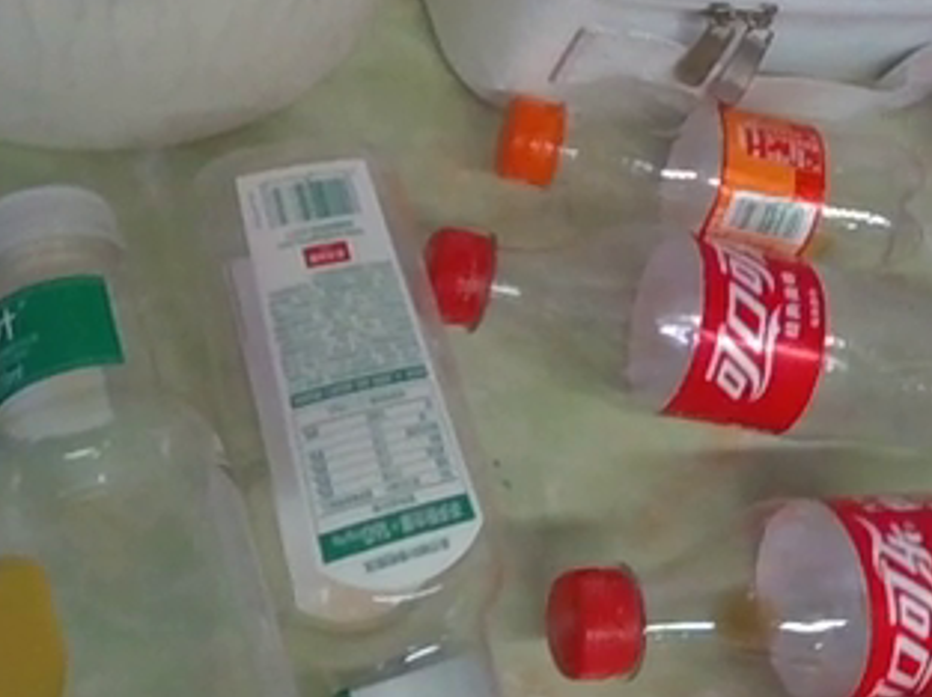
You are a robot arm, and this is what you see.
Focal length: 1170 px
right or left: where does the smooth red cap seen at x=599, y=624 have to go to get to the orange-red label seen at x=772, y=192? right
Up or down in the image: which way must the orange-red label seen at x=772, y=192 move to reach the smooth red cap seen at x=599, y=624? down
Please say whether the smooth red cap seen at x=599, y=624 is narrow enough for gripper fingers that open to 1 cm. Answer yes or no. no
